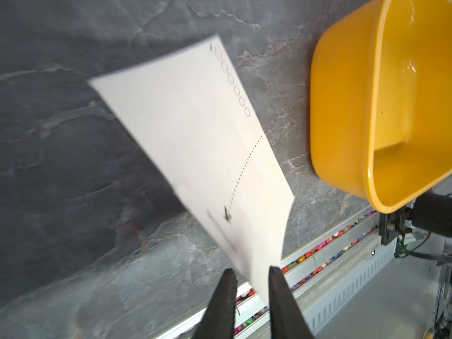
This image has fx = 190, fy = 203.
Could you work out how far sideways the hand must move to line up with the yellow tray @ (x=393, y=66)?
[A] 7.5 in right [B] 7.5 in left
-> A
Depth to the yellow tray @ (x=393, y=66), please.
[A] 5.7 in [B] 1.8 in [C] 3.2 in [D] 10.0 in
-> D
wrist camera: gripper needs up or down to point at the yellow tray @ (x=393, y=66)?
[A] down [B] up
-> B
